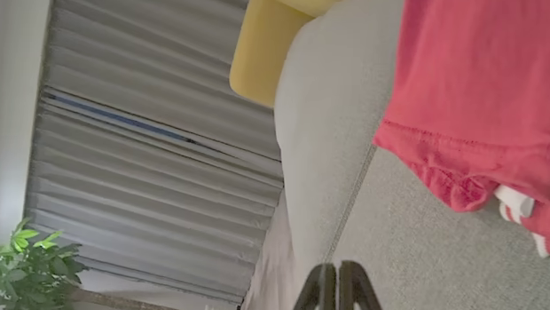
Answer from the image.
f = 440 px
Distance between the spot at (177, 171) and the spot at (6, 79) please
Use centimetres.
137.7 cm
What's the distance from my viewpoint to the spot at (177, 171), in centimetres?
391.2 cm
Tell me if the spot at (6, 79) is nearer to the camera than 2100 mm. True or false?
False
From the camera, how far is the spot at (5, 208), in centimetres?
387.5 cm
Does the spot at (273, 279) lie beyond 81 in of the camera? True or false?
True
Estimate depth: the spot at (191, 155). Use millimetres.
3881 mm
